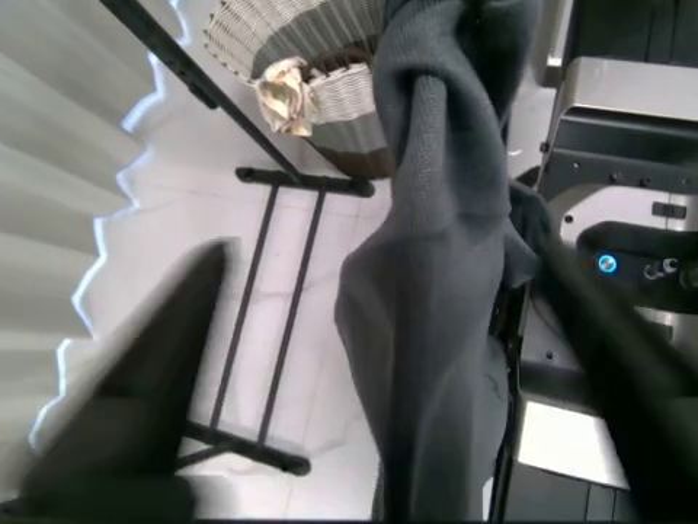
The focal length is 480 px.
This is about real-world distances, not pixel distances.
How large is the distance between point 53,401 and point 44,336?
202 mm

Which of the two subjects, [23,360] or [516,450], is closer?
[516,450]

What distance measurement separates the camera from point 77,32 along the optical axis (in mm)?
1195

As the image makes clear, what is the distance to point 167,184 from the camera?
1409 mm

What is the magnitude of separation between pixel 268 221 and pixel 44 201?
23.16 inches

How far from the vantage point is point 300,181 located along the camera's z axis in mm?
1265

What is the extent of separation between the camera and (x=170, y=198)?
1396 mm

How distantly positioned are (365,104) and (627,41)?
0.537 meters

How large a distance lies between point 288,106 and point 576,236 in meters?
0.552

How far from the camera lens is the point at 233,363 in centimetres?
122.9

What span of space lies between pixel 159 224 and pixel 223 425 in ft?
1.996

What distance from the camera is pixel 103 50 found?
1.277 metres

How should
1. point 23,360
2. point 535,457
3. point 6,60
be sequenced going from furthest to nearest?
point 23,360 → point 6,60 → point 535,457

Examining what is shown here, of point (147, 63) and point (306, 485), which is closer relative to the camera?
point (306, 485)

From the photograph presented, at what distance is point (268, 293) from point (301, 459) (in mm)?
422

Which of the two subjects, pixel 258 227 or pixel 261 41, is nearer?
pixel 261 41

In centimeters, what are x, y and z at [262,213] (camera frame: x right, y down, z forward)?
(-23.9, -13.4, 130.8)

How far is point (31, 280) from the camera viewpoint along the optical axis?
1.241 metres

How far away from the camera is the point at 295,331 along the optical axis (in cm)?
120.7

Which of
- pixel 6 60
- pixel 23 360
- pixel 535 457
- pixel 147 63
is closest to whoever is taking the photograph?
pixel 535 457

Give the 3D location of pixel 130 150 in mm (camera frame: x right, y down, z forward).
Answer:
(-655, -333, 1404)

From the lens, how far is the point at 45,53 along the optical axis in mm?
1124

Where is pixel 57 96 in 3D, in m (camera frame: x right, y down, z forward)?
(-0.721, -0.409, 1.154)
